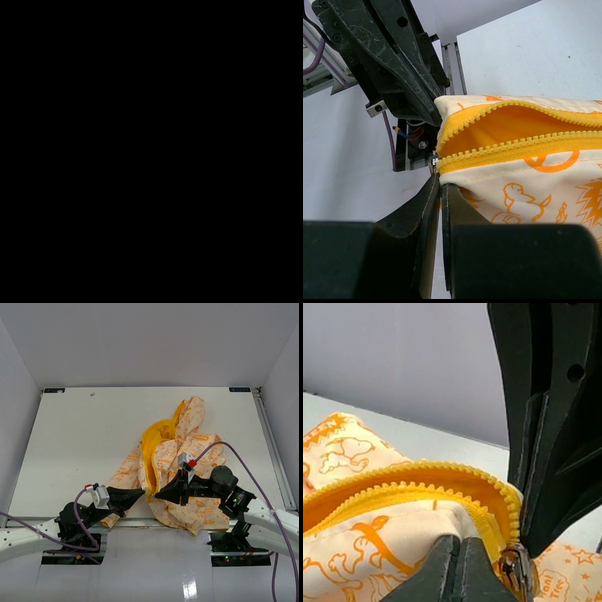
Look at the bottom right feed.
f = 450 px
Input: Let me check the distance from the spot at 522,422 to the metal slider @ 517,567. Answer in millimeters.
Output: approx 66 millimeters
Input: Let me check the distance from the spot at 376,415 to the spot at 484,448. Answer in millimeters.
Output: approx 221 millimeters
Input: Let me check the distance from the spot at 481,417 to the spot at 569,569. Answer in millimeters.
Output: approx 427 millimeters
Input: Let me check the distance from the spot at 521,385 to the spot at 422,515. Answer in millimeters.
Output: approx 87 millimeters
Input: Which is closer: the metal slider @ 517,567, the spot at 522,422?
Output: The metal slider @ 517,567 sits closer.
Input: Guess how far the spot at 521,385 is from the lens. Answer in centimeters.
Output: I'd estimate 21.0 centimeters.
